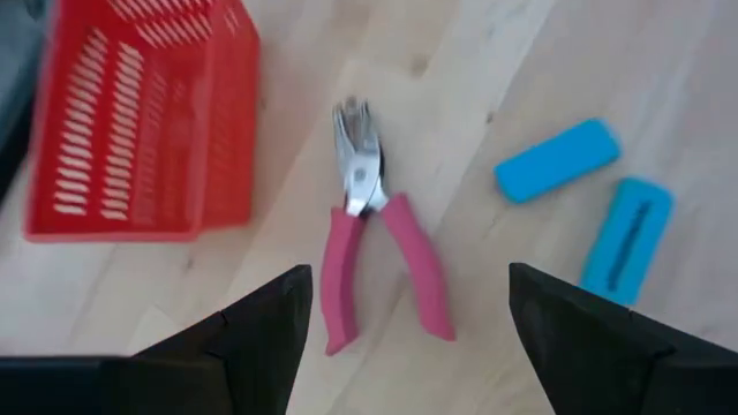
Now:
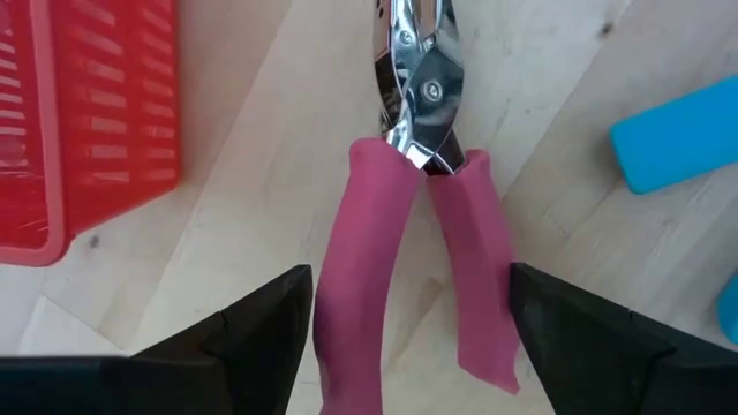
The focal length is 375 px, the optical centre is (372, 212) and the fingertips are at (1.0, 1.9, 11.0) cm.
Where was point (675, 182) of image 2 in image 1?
[543, 193]
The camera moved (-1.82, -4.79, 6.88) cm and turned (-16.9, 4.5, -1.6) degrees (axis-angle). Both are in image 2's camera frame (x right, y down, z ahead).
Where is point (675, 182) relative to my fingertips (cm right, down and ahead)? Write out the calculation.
Match in image 1: (543, 193)
Lens distortion: small
Without the rotation = (543, 193) rotated by (16.9, -4.5, 1.6) degrees = (519, 84)
Shift in x = 519 - 675 = -156 px
Pixels from centre = 519 - 372 = 147 px
Depth = (focal length * move right - pixels from centre * move ahead) / shift = (375 * (-1.82) - 147 * 6.88) / (-156) = (-682.5 - 1011.36) / (-156) = -1693.86 / (-156) = 10.9 cm
Right of the camera: about 9.0 cm
Down from the camera: about -0.9 cm
Offset = (right, down, depth) - fingertips = (9.0, -0.9, 10.9) - (1.0, 1.9, 11.0) = (8.0, -2.8, -0.1) cm
Between the fingers? no
